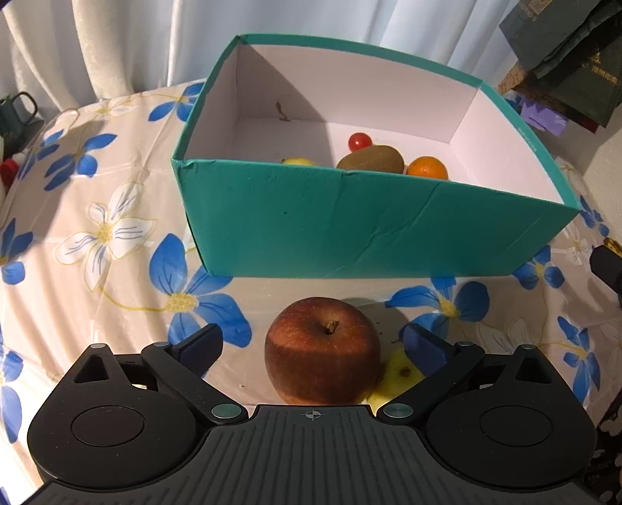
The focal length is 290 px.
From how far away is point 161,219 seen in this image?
223mm

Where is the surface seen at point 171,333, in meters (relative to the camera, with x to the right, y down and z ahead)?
(-0.096, 0.053, 0.178)

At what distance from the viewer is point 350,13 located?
33.3 centimetres

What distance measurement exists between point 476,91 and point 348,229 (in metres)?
0.277

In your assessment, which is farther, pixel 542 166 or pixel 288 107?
pixel 288 107

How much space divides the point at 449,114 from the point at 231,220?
0.308 m

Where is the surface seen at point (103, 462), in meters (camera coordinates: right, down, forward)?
(-0.041, 0.041, 0.035)

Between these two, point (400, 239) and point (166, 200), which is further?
point (166, 200)

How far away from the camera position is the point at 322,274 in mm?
207

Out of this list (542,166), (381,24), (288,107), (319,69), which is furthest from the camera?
(381,24)

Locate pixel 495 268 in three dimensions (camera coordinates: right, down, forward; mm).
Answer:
(166, 10, 225)

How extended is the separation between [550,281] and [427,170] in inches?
7.91

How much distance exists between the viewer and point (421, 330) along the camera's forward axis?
12.0cm

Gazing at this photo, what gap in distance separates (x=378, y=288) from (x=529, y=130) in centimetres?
22.1

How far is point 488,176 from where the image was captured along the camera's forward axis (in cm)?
27.9

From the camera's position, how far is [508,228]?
16.8 centimetres

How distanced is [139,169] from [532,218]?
1.132ft

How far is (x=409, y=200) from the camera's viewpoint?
0.140 m

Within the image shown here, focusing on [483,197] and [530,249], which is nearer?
[483,197]

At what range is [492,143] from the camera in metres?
0.264

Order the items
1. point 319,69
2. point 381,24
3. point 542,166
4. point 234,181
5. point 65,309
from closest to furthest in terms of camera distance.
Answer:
point 234,181 → point 65,309 → point 542,166 → point 319,69 → point 381,24

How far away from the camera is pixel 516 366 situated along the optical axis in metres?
0.068

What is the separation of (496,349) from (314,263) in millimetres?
173
